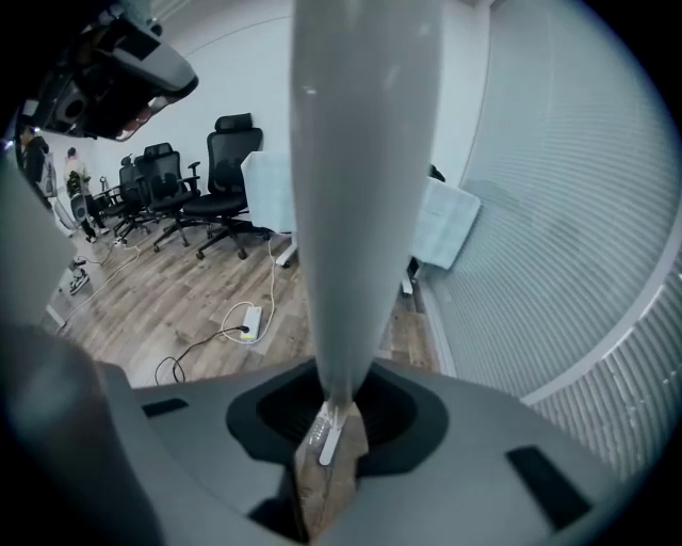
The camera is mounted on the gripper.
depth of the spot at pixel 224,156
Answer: 101 cm
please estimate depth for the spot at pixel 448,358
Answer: 71 cm
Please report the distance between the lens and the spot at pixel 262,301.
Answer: 90 cm
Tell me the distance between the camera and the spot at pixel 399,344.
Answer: 81 cm
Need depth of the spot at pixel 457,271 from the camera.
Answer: 82 cm
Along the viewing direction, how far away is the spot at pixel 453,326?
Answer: 76 cm
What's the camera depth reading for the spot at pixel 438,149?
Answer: 83 cm
